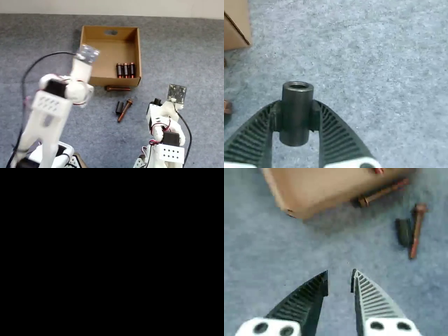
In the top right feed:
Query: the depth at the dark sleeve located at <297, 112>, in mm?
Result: 114 mm
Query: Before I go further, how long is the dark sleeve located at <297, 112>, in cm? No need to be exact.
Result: 4 cm
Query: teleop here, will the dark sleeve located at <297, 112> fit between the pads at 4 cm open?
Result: Yes
